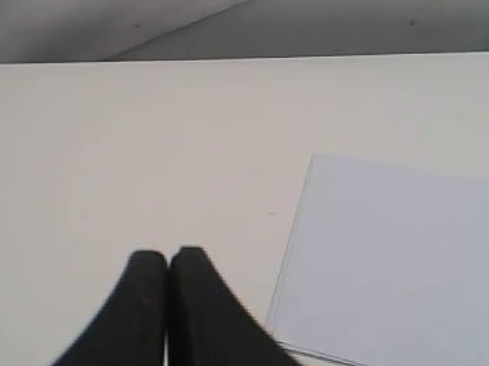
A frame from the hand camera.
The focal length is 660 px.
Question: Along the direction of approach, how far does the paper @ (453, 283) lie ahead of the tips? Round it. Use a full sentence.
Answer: Moving straight along its axis, the tool tip reaches the level of the paper @ (453, 283) after 26 cm.

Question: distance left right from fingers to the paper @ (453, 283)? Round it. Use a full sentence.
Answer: The TCP must translate sideways to align with the paper @ (453, 283), by 18 cm right.

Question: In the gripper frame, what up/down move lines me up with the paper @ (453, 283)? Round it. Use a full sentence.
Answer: The gripper's vertical error to the paper @ (453, 283), expressed in its own frame, is 15 cm down.

